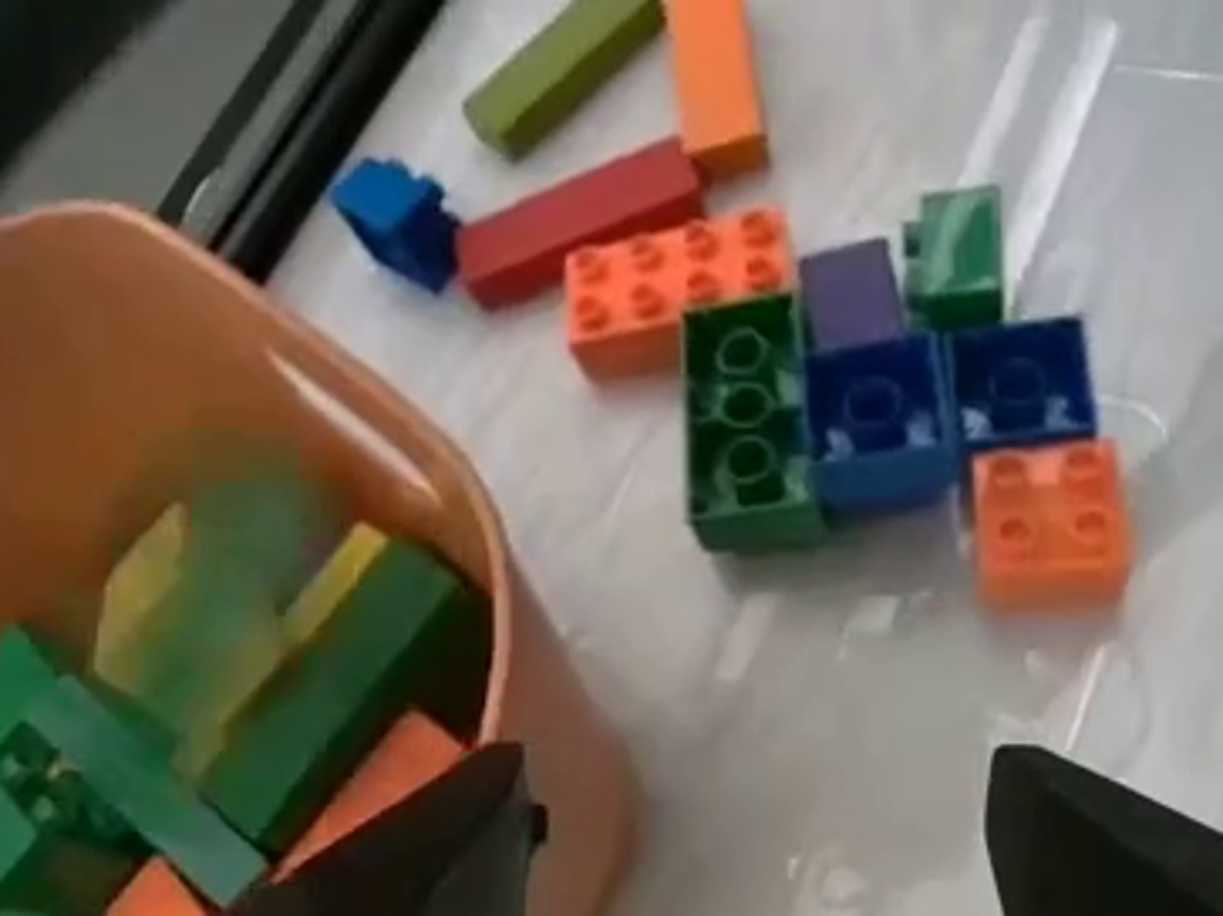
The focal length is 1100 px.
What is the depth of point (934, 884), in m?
0.242
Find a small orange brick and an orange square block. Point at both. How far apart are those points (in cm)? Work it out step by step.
Small orange brick: pixel (156, 910), depth ~ 23.8 cm
Orange square block: pixel (702, 264), depth ~ 30.1 cm
Difference in the image plane ~ 20.4 cm
Depth difference = 30.1 - 23.8 = 6.3 cm
Total distance = sqrt(difference in the image plane**2 + depth difference**2) = sqrt(20.4**2 + 6.3**2) = 21.4 cm
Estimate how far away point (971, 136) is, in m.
0.315
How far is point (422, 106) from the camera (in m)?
0.391
